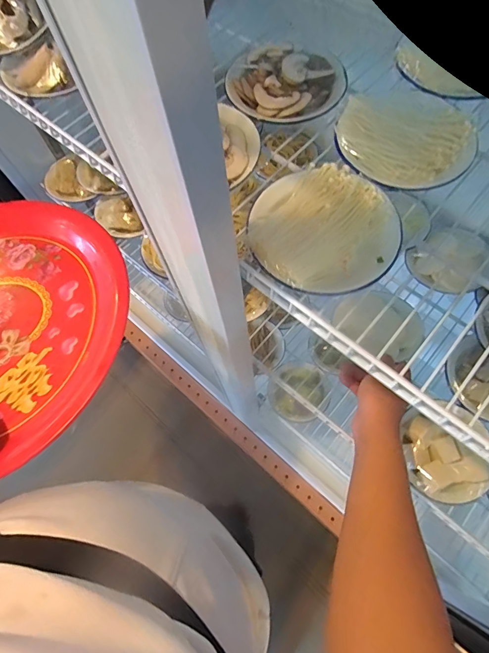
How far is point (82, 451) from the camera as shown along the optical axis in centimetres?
136.2

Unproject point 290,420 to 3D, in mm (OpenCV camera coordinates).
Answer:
(99, 202, 815)

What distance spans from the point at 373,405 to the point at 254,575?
27.2 centimetres

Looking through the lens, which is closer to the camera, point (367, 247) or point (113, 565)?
point (367, 247)

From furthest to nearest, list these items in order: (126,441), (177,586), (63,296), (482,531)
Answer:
(126,441)
(482,531)
(63,296)
(177,586)

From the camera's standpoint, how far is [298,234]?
332 mm

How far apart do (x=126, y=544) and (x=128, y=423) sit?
1142 mm

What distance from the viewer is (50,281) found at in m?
0.485

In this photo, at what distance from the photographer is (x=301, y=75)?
0.416 m

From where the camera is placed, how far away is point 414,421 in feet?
1.720

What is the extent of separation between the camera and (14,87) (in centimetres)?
46.2

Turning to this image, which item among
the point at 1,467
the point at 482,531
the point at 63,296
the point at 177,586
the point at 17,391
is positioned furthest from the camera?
the point at 482,531

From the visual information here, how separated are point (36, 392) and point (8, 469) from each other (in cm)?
8.2

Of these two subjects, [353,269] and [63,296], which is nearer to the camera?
[353,269]

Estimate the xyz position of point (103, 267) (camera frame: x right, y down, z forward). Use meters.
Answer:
(-0.174, -0.073, 0.466)

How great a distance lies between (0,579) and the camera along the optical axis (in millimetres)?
262

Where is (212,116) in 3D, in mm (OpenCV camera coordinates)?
(-16, -102, 184)

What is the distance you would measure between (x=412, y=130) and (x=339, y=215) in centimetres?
13.0

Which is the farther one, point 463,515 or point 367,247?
point 463,515

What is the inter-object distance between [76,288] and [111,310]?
0.221 ft

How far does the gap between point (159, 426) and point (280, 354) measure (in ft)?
2.463

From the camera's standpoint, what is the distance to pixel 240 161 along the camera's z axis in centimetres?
38.4

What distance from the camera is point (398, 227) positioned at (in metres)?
0.339
